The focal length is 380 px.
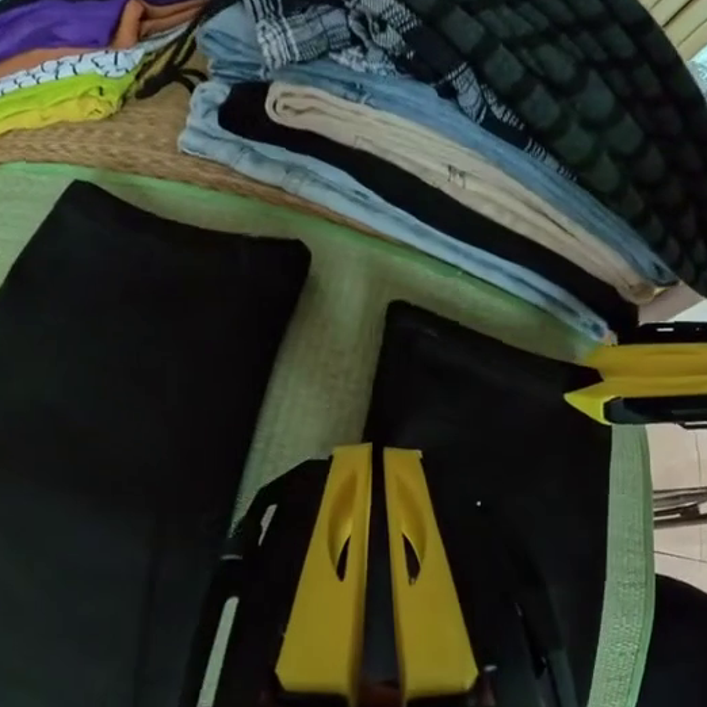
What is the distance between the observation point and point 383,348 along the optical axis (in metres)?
0.205

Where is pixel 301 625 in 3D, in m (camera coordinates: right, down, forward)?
(-0.011, 0.051, 0.060)

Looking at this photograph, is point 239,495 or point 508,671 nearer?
point 508,671

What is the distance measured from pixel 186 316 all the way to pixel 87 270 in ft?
0.215

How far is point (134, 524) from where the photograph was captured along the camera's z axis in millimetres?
134

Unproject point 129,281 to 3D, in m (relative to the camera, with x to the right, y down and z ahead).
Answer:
(-0.113, -0.043, 0.179)

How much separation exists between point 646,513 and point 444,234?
251 millimetres

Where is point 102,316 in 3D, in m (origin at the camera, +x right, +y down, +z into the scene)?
(-0.122, -0.025, 0.168)

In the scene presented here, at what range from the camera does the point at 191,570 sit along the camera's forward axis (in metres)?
0.132

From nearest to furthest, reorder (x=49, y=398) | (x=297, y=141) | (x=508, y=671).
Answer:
1. (x=508, y=671)
2. (x=49, y=398)
3. (x=297, y=141)

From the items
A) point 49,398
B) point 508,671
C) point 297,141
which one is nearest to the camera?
point 508,671

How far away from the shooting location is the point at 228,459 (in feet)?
0.510

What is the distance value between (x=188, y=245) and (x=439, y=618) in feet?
0.660

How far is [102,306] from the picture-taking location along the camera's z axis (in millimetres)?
170

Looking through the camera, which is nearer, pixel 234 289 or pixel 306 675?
pixel 306 675

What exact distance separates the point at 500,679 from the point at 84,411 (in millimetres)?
182

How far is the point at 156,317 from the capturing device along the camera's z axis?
174mm

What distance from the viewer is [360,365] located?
19.8 centimetres

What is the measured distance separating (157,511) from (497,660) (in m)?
0.141

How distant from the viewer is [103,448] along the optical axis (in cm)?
14.4

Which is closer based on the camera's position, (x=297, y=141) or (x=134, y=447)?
(x=134, y=447)

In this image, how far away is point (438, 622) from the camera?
59 millimetres

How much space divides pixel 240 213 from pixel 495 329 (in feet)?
0.566
